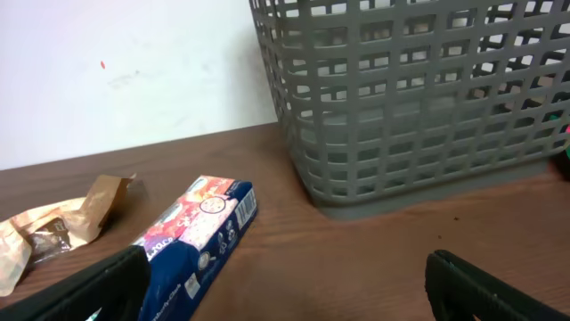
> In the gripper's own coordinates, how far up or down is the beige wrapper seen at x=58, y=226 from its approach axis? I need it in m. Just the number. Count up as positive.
-0.15
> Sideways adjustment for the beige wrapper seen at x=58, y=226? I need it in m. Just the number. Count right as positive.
-0.28
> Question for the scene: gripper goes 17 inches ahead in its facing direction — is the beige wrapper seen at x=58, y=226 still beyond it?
No.
